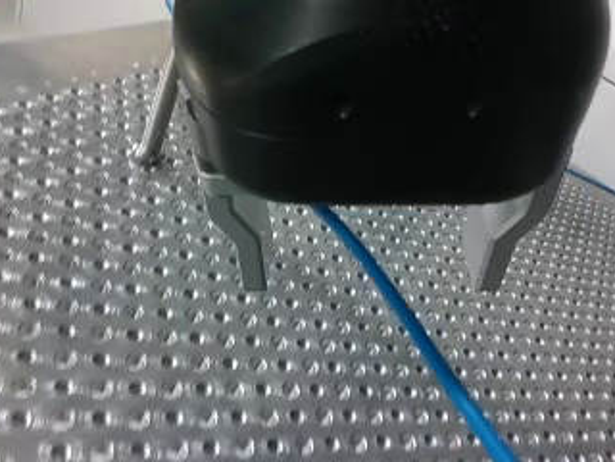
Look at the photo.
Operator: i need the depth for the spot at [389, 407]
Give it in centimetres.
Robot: Approximately 29 cm.
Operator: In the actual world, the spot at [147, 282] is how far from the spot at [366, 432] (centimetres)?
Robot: approx 13 cm
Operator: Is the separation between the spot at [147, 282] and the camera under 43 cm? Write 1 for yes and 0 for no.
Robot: 1
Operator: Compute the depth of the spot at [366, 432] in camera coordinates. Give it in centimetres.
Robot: Around 28 cm.
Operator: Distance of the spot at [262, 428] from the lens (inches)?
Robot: 10 in, roughly.
